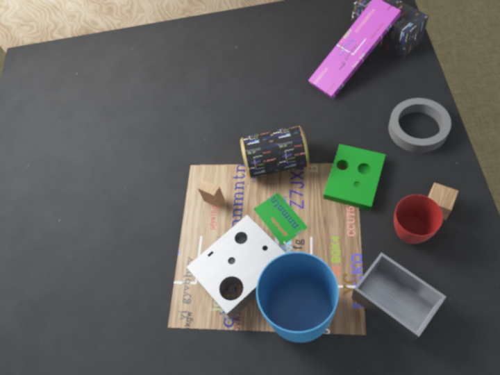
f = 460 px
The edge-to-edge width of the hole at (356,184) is 11 millimetres.
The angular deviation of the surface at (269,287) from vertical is 5 deg.
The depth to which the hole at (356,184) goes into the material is 4 millimetres.
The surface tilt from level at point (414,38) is 90 deg.
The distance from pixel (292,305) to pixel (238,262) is 107 millimetres.
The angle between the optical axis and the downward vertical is 29 deg.
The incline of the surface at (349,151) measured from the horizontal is 0 deg.
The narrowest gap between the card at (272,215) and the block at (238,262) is 13 millimetres.
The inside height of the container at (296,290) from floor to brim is 95 millimetres.
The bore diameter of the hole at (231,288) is 38 millimetres.
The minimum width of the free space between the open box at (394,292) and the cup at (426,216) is 47 millimetres.
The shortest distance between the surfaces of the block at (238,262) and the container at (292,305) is 6 millimetres.
